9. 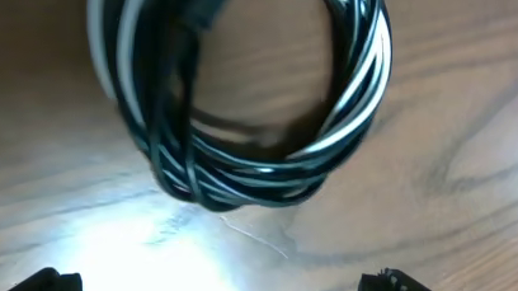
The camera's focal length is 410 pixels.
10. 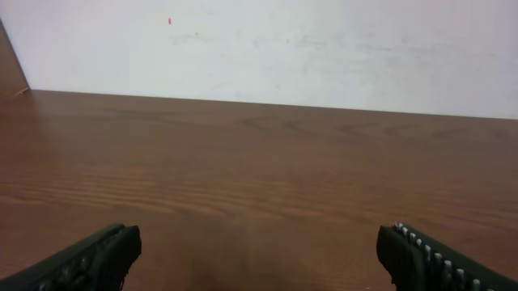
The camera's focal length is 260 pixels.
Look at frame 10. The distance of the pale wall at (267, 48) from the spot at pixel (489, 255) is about 0.49 m.
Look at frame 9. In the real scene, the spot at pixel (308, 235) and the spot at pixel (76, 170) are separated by 0.11 m, point to point.
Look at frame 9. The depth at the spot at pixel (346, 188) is 0.21 m.
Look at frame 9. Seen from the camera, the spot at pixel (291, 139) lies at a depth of 0.20 m.
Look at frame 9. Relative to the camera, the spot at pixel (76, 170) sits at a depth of 0.16 m.
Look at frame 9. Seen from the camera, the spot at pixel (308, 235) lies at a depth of 0.21 m.
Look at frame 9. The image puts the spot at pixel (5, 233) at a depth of 0.16 m.
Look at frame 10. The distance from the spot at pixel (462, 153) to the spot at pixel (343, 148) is 0.23 m.
